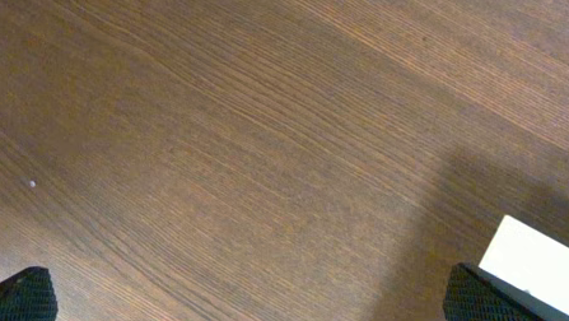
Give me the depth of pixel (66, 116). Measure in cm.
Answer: About 35.4 centimetres.
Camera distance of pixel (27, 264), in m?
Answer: About 0.345 metres.
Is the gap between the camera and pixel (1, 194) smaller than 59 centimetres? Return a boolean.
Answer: True
